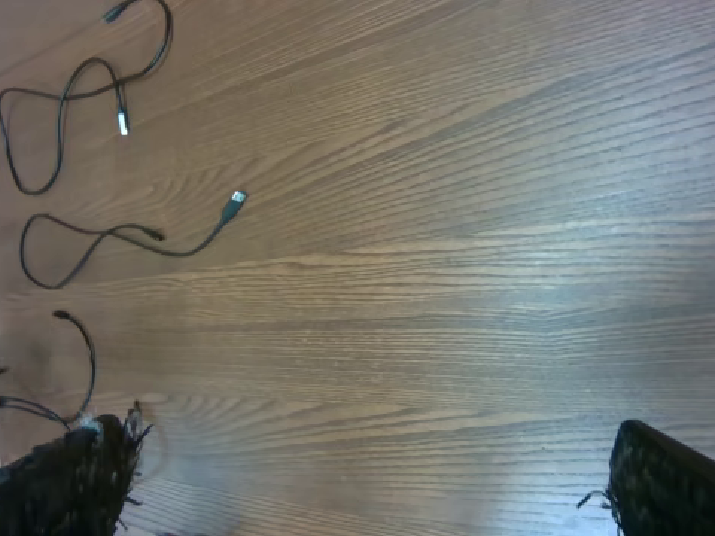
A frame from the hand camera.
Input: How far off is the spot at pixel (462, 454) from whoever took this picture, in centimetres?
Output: ~45.4 centimetres.
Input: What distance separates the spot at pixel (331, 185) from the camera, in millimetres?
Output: ~515 millimetres.
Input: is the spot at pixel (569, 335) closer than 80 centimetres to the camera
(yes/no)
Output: Yes.
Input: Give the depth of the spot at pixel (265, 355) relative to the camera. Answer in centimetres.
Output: ~57.3 centimetres.
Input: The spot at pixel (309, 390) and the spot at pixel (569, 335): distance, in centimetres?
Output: ~28.5 centimetres.
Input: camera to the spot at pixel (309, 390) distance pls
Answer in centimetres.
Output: ~54.3 centimetres.
